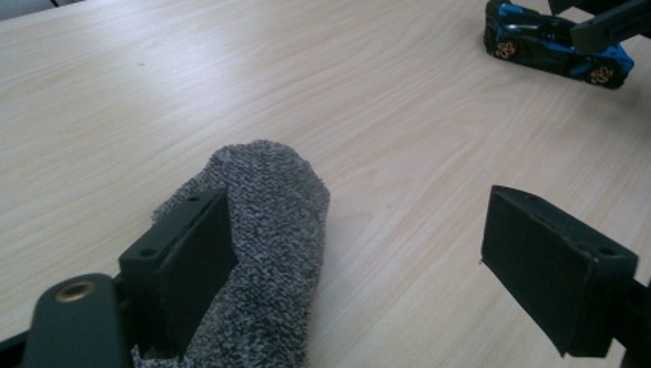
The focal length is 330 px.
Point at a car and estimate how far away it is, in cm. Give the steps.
Position in the image: (527, 39)
Endpoints: (485, 23), (630, 70)
Size in the image = sqrt((630 - 485)^2 + (70 - 23)^2) = 152 px
Actual size: about 13.7 cm
Depth = focal length * actual size / size in the image = 330 * 13.7 / 152 = 29.7 cm
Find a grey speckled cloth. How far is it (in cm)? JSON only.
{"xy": [252, 333], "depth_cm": 12.1}
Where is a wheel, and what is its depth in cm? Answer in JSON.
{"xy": [505, 51], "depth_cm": 32.8}
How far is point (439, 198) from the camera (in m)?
0.23
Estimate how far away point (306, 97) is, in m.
0.28
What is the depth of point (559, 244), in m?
0.07
